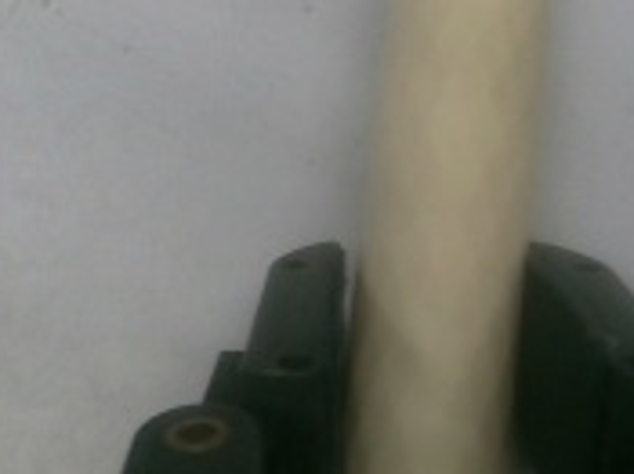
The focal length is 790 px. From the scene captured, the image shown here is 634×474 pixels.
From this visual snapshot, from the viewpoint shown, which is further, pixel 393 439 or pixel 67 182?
pixel 67 182

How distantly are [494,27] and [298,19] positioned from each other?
4.2cm

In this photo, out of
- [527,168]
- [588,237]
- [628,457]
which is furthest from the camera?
[588,237]

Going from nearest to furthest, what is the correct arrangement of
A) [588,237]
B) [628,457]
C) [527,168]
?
[628,457], [527,168], [588,237]

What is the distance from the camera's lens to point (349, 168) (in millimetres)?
120

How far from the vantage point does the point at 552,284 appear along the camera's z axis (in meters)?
0.084

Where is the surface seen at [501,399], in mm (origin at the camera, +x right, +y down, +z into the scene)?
(21, 18, 87)

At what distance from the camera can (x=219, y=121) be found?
12.3 cm

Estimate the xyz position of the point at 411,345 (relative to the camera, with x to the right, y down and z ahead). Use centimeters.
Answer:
(1.1, 1.2, 8.6)

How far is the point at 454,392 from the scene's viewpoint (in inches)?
3.32

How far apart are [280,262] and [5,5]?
66 mm

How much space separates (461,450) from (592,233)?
46mm

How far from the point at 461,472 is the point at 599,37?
0.252ft

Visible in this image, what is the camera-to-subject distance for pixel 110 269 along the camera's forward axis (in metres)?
0.116

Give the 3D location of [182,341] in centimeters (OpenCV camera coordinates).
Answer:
(-1.9, 1.5, 11.2)

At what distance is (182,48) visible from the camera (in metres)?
0.128

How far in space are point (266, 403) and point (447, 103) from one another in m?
0.041

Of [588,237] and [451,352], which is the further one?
[588,237]

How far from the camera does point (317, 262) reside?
0.309 feet

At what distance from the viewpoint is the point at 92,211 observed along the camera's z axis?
12.0 centimetres

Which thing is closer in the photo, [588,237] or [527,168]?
[527,168]

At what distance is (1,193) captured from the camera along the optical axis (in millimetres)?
121

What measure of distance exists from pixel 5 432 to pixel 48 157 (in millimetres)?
41
